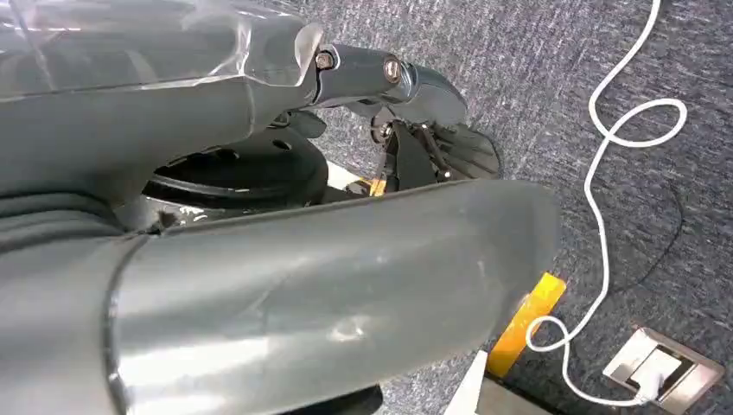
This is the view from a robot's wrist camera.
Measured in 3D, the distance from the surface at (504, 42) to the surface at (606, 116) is 18.5 cm.
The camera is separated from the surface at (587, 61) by 53.0 cm.
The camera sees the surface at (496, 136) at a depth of 61.3 cm.
